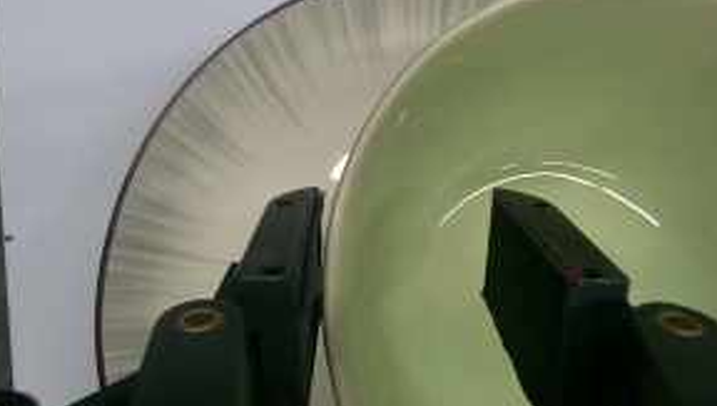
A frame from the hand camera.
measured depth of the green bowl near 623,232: 6 inches
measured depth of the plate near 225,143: 6 inches
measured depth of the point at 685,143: 5 inches
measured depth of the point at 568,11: 4 inches
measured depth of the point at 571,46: 4 inches
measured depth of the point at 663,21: 4 inches
